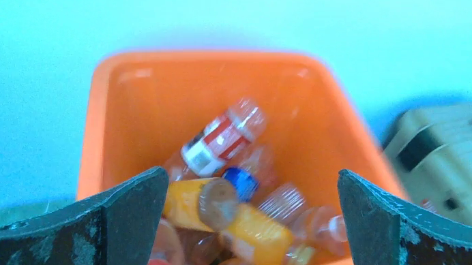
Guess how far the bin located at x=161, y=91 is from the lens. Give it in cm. 39.2
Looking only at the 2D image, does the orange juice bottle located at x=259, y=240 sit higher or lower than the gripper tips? lower
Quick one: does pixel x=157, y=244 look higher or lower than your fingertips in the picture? lower
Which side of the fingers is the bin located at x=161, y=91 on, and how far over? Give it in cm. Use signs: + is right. -13.3
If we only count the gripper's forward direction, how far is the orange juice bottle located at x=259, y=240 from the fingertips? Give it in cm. 4.4
